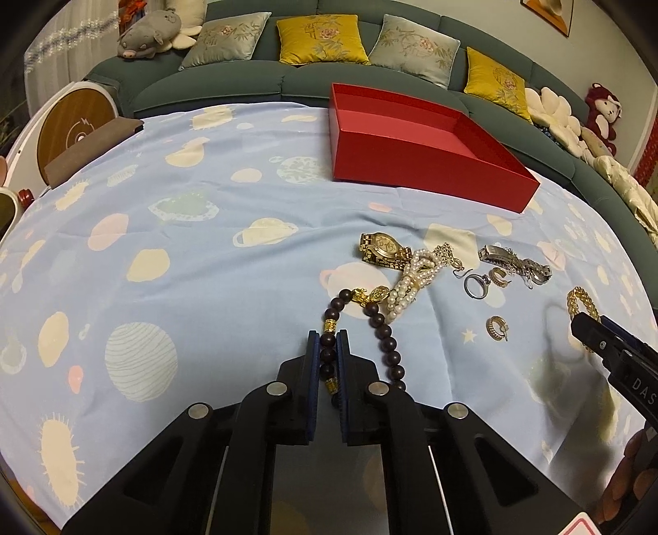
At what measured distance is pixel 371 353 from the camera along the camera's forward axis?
0.129 m

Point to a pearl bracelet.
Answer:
(415, 280)

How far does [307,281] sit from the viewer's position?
15.1cm

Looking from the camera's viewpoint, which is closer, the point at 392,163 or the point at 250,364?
the point at 250,364

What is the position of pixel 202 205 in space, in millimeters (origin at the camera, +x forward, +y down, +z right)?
(185, -59, -105)

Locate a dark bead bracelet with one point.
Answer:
(385,329)

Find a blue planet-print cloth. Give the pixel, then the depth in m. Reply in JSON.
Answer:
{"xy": [206, 247], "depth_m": 0.158}

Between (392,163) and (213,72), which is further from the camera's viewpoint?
(213,72)

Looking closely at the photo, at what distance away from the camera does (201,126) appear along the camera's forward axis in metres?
0.286

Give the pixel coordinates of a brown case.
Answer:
(95, 144)

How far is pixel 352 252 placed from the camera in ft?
0.556

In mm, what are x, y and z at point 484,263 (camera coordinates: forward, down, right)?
(180, -11, 125)

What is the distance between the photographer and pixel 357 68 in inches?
30.59

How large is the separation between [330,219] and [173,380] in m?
0.149

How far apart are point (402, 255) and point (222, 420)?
14.1 centimetres

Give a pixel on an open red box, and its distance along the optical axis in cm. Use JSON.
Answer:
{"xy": [428, 165], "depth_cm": 20.4}

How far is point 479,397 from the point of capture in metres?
0.115

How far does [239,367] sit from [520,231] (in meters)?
0.289

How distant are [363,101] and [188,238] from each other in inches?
14.06

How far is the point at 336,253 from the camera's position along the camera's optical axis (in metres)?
0.167

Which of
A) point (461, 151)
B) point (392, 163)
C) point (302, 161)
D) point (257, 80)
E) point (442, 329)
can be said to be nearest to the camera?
point (442, 329)

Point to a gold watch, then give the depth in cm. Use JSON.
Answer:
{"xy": [383, 247], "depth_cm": 16.3}

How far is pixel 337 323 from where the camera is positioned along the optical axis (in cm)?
13.7
